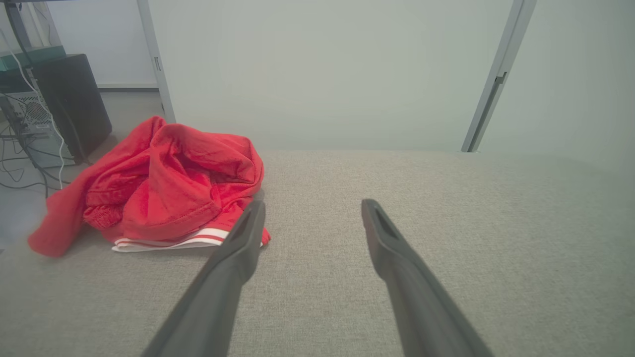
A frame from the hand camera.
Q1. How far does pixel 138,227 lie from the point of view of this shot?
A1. About 22.8 cm

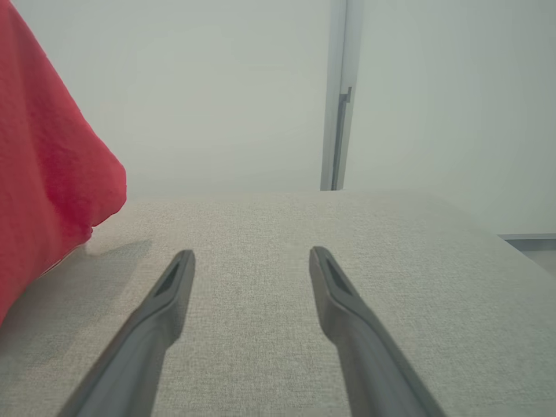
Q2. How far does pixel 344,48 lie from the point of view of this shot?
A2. About 69.6 cm

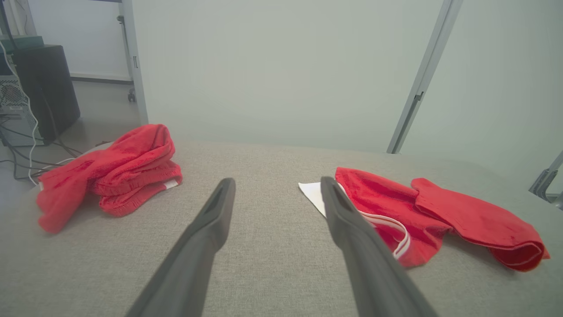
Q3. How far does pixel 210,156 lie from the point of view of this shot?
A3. About 43.6 cm

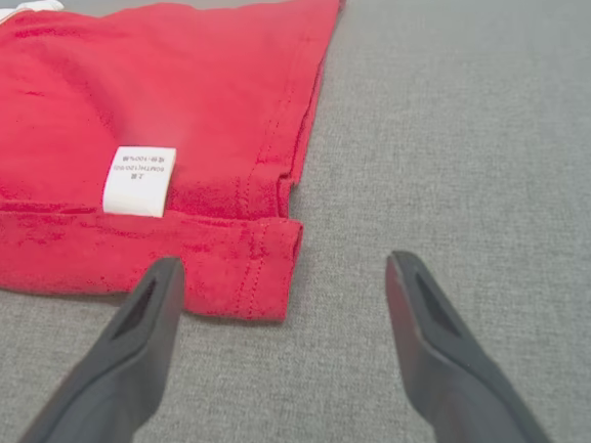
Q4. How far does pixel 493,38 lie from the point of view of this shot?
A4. About 30.1 cm

